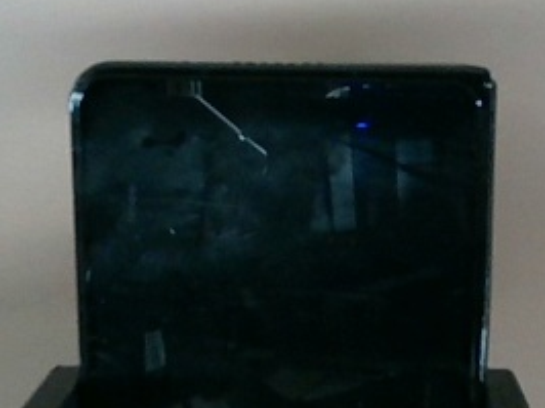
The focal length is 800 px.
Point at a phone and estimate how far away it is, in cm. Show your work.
Position in the image: (281, 222)
Edge pixels: (80, 322), (486, 322)
Apparent size = 486 - 80 = 406 px
Physical size ≈ 6.9 cm
Depth = focal length · physical size / apparent size = 800 · 6.9 / 406 = 13.6 cm
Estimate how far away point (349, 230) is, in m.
0.130
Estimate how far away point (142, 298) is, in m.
0.134
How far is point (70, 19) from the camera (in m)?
0.283
